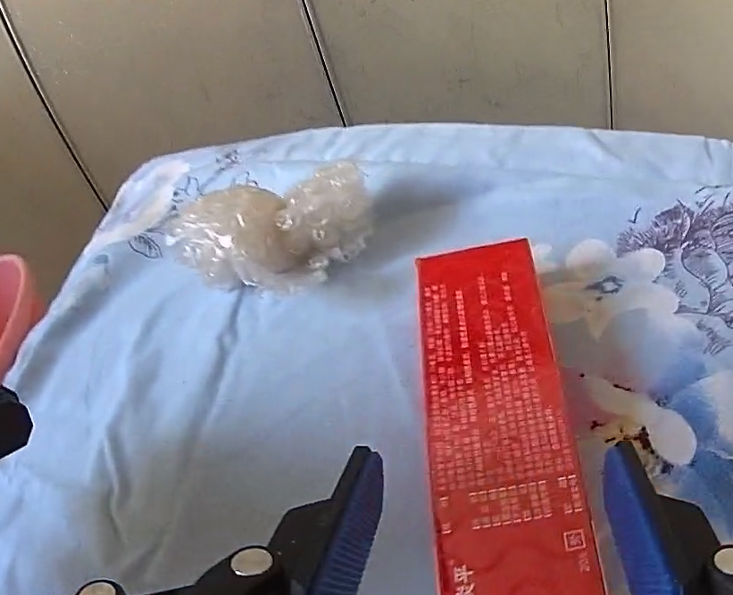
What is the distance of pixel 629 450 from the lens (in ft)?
0.337

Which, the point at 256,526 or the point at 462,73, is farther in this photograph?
the point at 462,73

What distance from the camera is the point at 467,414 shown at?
14.8 centimetres

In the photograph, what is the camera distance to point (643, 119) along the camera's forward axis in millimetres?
768

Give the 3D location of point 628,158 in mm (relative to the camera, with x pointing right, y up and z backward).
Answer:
(111, 62, -213)

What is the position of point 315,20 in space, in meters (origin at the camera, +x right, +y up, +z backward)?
(-0.080, 0.351, -0.641)

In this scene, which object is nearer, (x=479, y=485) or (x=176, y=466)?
(x=479, y=485)

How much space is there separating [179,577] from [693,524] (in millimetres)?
163

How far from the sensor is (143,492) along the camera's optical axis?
7.67 inches

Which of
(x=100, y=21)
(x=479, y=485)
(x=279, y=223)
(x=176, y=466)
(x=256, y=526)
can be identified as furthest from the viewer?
(x=100, y=21)

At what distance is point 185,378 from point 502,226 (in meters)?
0.149

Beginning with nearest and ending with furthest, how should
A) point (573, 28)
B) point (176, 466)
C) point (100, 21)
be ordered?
point (176, 466), point (100, 21), point (573, 28)

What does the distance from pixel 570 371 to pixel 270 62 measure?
636 mm

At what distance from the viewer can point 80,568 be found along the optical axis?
0.179 m

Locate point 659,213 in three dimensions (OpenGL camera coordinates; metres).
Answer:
(0.113, 0.034, -0.191)

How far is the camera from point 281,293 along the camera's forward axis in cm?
24.3

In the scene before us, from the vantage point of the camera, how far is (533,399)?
0.471 ft

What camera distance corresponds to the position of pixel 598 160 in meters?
0.219

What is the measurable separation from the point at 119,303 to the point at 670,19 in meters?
0.790

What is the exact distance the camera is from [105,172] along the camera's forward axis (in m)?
0.753

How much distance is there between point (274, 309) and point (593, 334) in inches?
5.20

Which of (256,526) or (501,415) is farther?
(256,526)

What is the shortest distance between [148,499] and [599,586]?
0.163 m
